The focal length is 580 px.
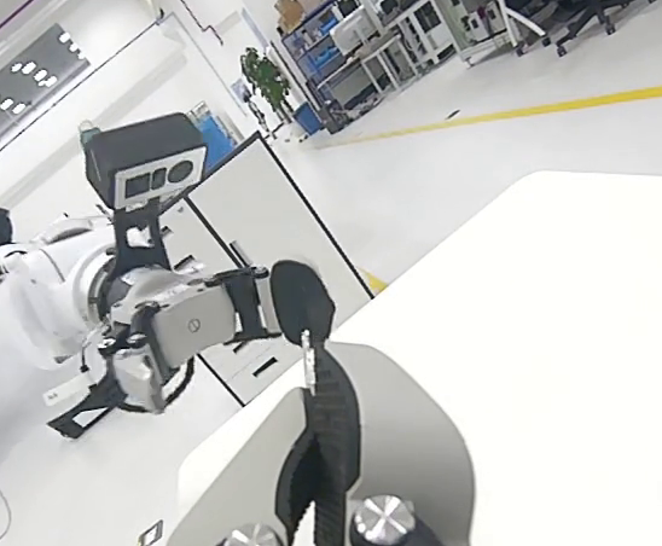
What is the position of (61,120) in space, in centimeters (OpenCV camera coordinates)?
(-263.5, -153.7, 596.6)

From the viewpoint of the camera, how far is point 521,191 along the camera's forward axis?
765mm

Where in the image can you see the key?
(308, 365)

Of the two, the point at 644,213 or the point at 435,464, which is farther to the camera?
the point at 644,213

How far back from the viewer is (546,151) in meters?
3.028

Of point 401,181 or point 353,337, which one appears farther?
point 401,181

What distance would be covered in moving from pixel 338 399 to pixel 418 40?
613.2 centimetres

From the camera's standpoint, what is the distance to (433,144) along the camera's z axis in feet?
14.275

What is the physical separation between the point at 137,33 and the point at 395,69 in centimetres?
266.5

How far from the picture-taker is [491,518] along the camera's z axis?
33.9 cm

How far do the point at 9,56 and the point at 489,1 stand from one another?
456.9 centimetres

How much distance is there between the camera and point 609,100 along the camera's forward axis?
306.9 cm

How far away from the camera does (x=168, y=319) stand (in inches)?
13.99

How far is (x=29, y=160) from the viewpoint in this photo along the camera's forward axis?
585.5 cm

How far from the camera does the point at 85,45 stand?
6231 mm

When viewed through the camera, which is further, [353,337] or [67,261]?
[353,337]

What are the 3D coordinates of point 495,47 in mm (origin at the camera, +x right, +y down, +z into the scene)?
(1376, -1796, 5159)

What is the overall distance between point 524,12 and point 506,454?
4945mm
